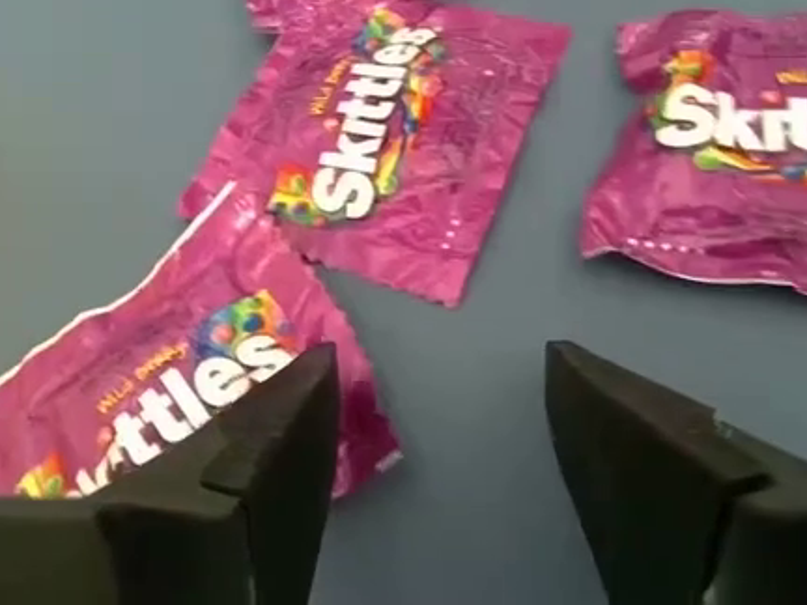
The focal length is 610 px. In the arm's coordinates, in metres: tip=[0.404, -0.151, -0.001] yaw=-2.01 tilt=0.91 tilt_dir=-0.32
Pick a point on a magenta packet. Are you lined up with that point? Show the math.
Magenta packet: at (370, 137)
Going straight down, the gripper lands at: (443, 386)
Offset right in the image ≈ -0.012 m
Offset up in the image ≈ 0.059 m
Image right, in the arm's axes = (cos(yaw), sin(yaw)) = (cos(-2.01), sin(-2.01)) = (-0.425, -0.905)
Image up, in the arm's axes = (-sin(yaw), cos(yaw)) = (0.905, -0.425)
Move = offset right * image right + offset up * image up = -0.012 * (-0.425, -0.905) + 0.059 * (0.905, -0.425) = (0.058, -0.014) m
Goal = tip + move = (0.404, -0.151) + (0.058, -0.014) = (0.462, -0.165) m
Length of the move = sqrt(0.058^2 + (-0.014)^2) = 0.060 m
Lined up (within 0.02 m)? 0.060 >= 0.02, so no
